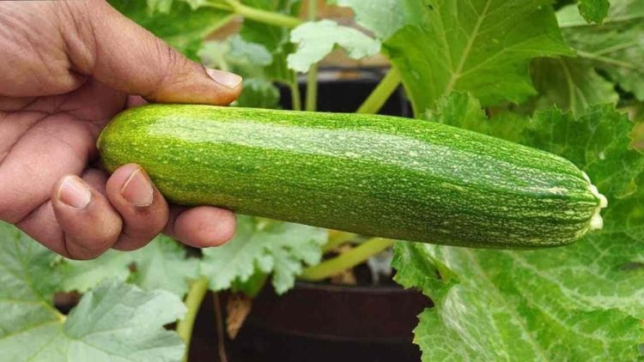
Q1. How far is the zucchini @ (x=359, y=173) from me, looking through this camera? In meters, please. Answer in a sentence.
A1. In this image, the depth of the zucchini @ (x=359, y=173) is roughly 0.384 m.

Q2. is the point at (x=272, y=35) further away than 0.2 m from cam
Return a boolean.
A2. True

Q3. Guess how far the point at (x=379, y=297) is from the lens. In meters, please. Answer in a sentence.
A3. From where the picture was taken, the point at (x=379, y=297) is about 0.514 m away.

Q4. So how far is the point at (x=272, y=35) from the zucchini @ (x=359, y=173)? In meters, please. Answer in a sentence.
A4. The point at (x=272, y=35) and the zucchini @ (x=359, y=173) sit about 0.187 m from each other.

